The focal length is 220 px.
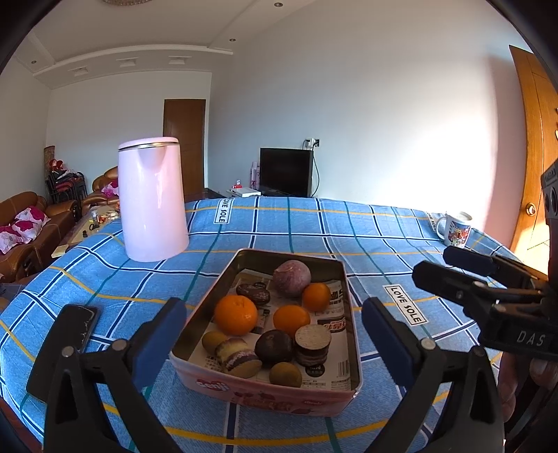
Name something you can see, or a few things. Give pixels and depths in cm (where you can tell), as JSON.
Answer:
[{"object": "round purple fruit", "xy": [291, 277], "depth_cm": 25.0}, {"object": "pink kettle", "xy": [151, 198], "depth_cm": 30.8}, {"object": "dark phone", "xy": [81, 322]}, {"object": "blue checked table", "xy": [348, 229], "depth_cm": 48.5}, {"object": "pink tin", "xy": [272, 393], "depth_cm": 11.8}]

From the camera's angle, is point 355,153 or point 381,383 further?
point 355,153

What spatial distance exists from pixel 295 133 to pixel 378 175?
3.252 feet

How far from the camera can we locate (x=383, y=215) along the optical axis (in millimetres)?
524

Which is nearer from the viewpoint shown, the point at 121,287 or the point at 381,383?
the point at 381,383

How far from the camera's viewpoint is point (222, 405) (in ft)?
0.437

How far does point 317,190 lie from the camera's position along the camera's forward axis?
6.079 ft

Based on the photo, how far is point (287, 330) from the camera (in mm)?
200

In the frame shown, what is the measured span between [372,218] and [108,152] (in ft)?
13.781

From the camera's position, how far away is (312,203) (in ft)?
1.735

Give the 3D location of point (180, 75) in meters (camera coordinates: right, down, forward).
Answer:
(-1.832, -3.219, 2.990)

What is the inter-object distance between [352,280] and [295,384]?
20.9 centimetres

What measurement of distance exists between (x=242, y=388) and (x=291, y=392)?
1.35 inches

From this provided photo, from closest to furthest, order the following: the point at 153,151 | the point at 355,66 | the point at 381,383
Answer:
1. the point at 381,383
2. the point at 153,151
3. the point at 355,66

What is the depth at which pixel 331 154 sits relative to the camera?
1.635 meters

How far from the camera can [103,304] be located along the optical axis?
21.4 cm

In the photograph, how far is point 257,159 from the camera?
2.552 m

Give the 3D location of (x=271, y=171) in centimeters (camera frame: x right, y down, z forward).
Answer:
(-1.9, -67.3, 208.7)
